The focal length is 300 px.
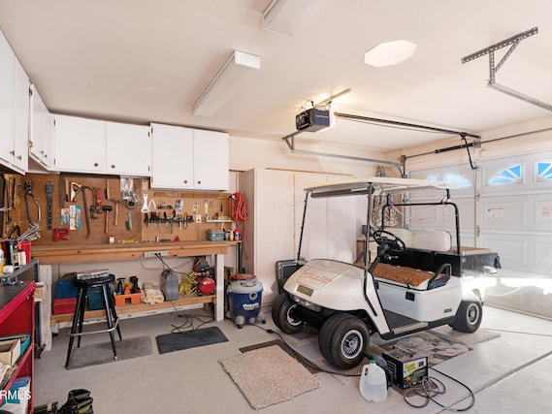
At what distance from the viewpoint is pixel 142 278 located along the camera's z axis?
14.0 feet

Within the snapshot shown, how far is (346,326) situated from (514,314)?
327 cm

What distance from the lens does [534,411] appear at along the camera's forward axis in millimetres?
2252

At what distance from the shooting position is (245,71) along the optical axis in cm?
256

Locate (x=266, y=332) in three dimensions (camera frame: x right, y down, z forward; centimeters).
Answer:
(-12, 153, 368)

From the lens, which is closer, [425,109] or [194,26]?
[194,26]

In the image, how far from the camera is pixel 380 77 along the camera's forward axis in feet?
9.50

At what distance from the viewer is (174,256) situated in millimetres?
4240

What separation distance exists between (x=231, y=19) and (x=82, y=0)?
0.89m

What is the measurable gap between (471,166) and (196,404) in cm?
519

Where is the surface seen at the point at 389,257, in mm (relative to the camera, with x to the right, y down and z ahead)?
(1361, 606, 3648)

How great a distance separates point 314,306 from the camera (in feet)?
10.1

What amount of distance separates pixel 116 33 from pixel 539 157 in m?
5.36

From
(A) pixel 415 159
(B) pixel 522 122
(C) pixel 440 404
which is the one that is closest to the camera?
(C) pixel 440 404

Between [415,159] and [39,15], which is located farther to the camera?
[415,159]

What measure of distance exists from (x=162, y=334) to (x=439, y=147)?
542 cm

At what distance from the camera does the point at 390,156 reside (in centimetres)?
644

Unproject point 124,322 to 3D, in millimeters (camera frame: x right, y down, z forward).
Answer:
(-2025, 1543, 4005)

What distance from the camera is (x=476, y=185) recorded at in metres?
5.03

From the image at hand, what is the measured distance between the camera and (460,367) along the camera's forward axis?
9.39 ft

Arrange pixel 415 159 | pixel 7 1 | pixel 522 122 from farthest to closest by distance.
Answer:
pixel 415 159 → pixel 522 122 → pixel 7 1

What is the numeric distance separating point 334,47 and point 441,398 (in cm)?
289

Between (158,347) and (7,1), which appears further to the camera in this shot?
(158,347)
